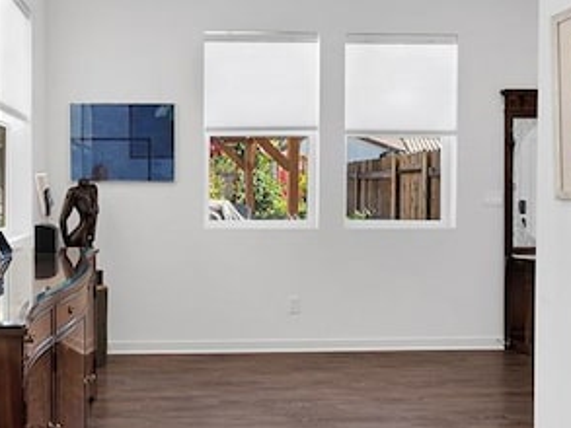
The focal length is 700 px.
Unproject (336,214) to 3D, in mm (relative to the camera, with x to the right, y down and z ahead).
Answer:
(374, 4, 5543)

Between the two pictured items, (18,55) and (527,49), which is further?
(527,49)

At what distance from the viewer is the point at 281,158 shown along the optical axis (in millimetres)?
5533

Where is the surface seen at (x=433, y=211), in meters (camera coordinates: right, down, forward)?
(1.16, -0.03, 5.82)

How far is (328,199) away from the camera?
18.1 ft

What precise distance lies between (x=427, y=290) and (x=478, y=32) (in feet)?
6.79

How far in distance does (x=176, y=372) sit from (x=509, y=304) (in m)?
2.73

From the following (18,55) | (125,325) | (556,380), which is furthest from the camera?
(125,325)

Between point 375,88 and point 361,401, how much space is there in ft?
8.16

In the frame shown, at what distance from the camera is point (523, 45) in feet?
19.0

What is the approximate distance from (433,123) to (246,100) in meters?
1.50

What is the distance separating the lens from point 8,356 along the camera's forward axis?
1967 millimetres

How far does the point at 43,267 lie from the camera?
10.9 feet

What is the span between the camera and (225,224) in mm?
5458

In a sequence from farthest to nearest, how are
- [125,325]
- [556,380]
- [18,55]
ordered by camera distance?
1. [125,325]
2. [18,55]
3. [556,380]

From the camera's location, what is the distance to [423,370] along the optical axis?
5107 mm

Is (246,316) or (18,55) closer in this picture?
(18,55)

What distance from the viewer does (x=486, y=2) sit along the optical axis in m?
5.72

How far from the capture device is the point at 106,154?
520cm

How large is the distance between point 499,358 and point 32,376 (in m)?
4.16

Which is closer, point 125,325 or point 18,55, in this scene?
point 18,55

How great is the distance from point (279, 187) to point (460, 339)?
186cm

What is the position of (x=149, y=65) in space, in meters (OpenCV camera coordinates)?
(-1.04, -1.13, 5.23)
